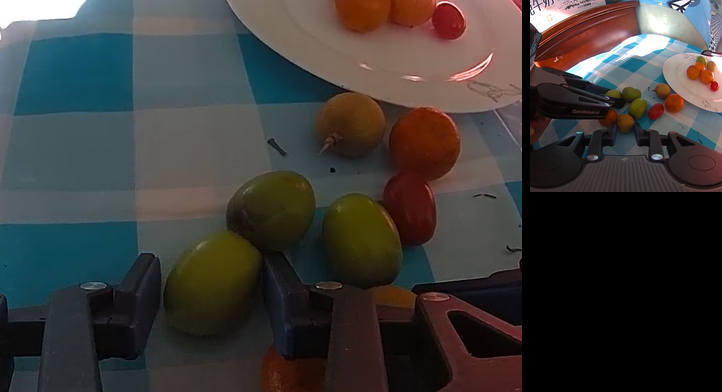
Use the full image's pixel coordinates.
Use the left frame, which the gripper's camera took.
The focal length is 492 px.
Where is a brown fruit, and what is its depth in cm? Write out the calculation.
Pixel: (349, 123)
Edges: (343, 156), (358, 93)
Size in the image = √((358 - 343)² + (156 - 93)²) = 65 px
Real size ≈ 2.8 cm
Distance from the camera = focal length × real size / size in the image = 492 × 2.8 / 65 = 21.2 cm
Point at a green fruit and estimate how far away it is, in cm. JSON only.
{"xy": [211, 281], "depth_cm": 14.1}
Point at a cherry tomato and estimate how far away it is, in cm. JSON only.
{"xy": [449, 20], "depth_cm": 25.7}
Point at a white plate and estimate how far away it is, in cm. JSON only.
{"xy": [280, 1], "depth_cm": 27.1}
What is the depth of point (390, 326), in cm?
9.0
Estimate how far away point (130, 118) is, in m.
0.216
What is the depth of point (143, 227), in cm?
18.2
